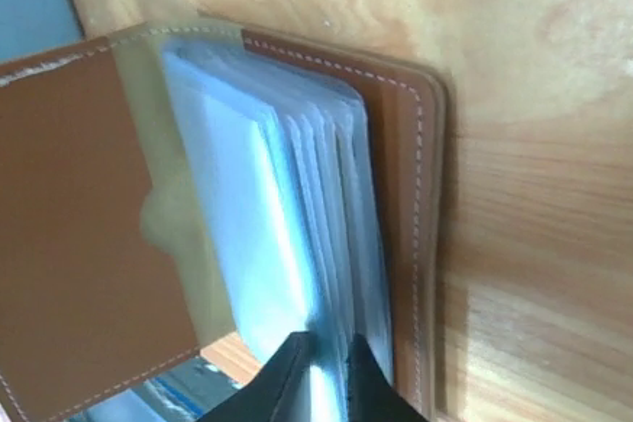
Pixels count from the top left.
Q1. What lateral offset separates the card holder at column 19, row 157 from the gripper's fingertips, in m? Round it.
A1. left 0.07 m

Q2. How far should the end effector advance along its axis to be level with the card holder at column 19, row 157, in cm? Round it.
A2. about 3 cm

